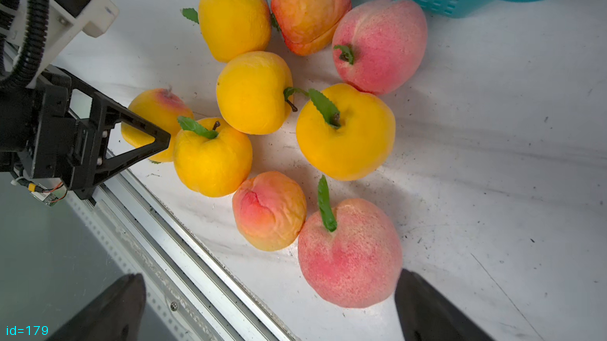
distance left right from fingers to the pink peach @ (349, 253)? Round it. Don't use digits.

Six centimetres to the right

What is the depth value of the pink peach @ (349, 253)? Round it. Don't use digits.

Eighteen centimetres

